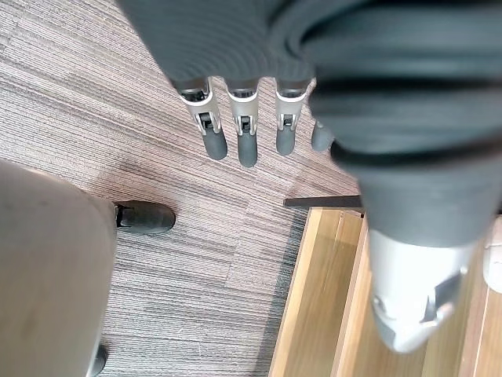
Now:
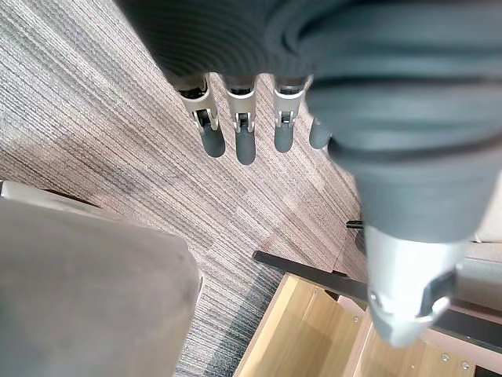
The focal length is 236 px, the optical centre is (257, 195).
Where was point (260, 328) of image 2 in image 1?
[299, 254]
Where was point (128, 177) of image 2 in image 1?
[171, 175]
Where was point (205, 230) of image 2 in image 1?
[238, 195]
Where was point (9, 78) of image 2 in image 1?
[77, 139]
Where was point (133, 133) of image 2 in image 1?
[162, 143]
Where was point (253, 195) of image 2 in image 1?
[268, 157]
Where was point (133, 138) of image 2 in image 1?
[164, 147]
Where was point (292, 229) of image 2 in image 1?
[312, 173]
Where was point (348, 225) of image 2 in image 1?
hidden
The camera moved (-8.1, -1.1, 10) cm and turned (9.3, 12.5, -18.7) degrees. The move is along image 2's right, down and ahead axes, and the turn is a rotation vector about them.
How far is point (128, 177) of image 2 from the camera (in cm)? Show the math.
In image 1: (171, 175)
Lens distortion: small
Corrected for the turn = (171, 175) rotated by (-9.3, -12.5, 18.7) degrees = (115, 175)
Shift in x = 115 − 128 = -13 px
Pixels from centre = 115 − 257 = -142 px
Depth = (focal length × move right − pixels from centre × move ahead) / shift = (236 × (-8.1) − (-142) × 10) / (-13) = (-1911.6 − (-1420)) / (-13) = -491.6 / (-13) = 37.8 cm
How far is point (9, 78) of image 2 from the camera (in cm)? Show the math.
In image 1: (77, 139)
Lens distortion: too large to triangulate
Depth by eye ≈ 29.5 cm
